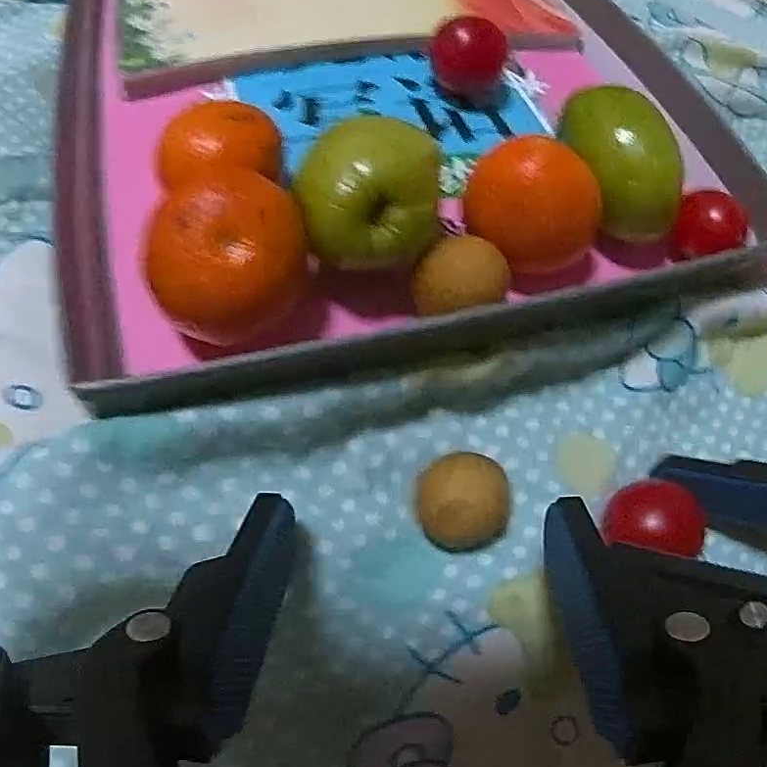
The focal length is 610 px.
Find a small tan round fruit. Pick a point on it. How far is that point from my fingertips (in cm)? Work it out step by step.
Where the fingertips would meet: pixel (423, 511), depth ≈ 13.1 cm
Small tan round fruit: pixel (461, 515), depth ≈ 13.7 cm
Forward = object depth − fingertip depth = 13.7 − 13.1 = 0.6 cm
Right of the fingertips ≈ 0.9 cm
Down from the fingertips ≈ 0.3 cm
Straight-line distance = √(forward² + right² + down²) = √(0.6² + 0.9² + 0.3²) = 1.1 cm
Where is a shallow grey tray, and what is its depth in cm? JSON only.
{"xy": [84, 172], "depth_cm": 15.9}
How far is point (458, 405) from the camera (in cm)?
15.9
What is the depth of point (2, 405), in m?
0.13
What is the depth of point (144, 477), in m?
0.12
